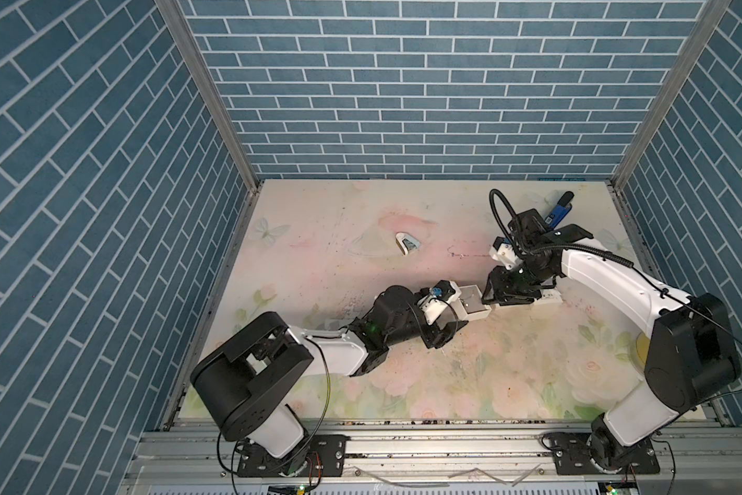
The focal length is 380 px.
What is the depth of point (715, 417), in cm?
82.8
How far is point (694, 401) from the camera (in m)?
0.458
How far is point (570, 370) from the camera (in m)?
0.866
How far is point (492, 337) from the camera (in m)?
0.914
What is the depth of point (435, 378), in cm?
85.4
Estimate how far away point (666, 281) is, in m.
1.062
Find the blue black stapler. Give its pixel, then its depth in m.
(563, 207), 1.119 m
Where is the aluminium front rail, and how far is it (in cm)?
(707, 451), 77.4 cm
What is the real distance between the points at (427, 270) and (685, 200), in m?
0.682
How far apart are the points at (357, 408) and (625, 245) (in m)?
0.837
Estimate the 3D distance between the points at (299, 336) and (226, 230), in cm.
74.2
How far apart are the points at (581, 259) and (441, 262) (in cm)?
51.7
